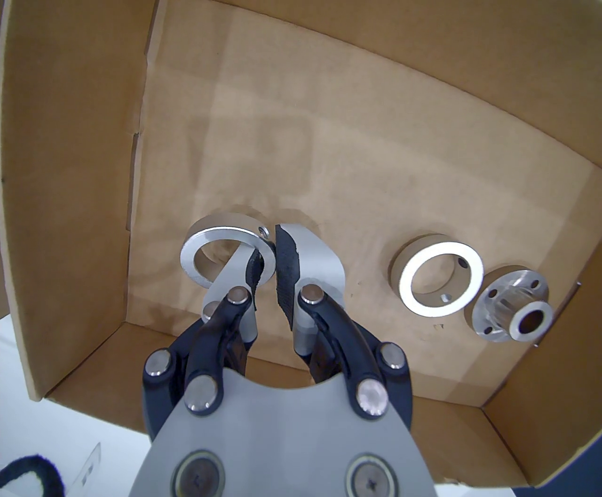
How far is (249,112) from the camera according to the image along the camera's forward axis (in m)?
0.116

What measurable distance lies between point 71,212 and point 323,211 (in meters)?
0.122

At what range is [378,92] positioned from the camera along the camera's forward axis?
111mm

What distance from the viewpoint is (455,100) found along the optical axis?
0.110 meters

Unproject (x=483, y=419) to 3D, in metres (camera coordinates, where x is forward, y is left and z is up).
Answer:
(0.168, -0.161, -0.148)

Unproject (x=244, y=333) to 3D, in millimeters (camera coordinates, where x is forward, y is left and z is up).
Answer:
(86, 18, -36)

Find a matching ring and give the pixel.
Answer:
(409, 286)

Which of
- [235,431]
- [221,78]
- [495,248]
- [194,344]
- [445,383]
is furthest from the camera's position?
[445,383]

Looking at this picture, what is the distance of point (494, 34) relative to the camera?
0.243 ft

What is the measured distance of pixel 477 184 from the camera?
0.400 ft

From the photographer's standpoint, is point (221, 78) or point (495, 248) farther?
point (495, 248)

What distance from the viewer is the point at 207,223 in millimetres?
112

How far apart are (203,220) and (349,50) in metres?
0.111

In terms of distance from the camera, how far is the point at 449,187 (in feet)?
0.404

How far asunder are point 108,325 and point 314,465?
0.519 ft

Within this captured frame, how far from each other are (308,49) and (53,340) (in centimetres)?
19.1

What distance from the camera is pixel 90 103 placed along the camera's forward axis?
9.0 centimetres

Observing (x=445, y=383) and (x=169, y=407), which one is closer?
(x=169, y=407)
